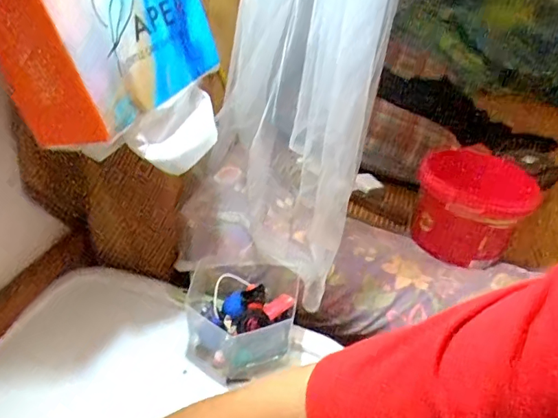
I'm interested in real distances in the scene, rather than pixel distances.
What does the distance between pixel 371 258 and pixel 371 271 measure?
24 mm

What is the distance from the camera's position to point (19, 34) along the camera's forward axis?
0.35 m

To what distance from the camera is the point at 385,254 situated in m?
0.66

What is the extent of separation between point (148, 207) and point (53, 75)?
23.3cm

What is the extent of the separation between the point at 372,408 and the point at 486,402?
0.163 ft

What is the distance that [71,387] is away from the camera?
1.635 ft

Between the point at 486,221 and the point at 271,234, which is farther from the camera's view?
the point at 486,221

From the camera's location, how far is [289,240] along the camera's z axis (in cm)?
62.6

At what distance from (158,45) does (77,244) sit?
0.29 m

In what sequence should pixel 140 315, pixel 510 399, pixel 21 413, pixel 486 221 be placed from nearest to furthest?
pixel 510 399, pixel 21 413, pixel 140 315, pixel 486 221

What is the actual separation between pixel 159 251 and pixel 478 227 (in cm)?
44.1

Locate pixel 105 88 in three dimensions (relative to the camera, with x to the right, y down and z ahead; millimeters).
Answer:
(-133, -93, 372)

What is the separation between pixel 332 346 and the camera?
569 mm

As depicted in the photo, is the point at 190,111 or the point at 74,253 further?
the point at 74,253

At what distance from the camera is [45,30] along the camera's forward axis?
13.43 inches

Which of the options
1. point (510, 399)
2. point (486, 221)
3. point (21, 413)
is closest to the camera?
point (510, 399)

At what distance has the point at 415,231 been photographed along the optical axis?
742 millimetres

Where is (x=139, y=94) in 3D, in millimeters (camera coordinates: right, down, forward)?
(-116, -95, 403)

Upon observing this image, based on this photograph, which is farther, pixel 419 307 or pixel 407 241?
pixel 407 241

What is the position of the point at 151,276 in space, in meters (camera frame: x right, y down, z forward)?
(-0.162, 0.085, 0.617)

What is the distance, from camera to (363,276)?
62.4 cm

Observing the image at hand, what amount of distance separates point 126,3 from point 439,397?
360 millimetres

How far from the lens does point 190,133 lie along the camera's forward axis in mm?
472
